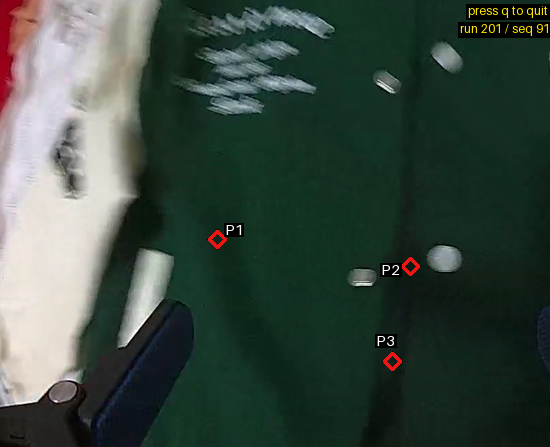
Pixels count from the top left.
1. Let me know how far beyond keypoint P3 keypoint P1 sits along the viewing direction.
0.068 m
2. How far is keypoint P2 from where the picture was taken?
0.220 m
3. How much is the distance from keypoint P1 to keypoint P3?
0.141 m
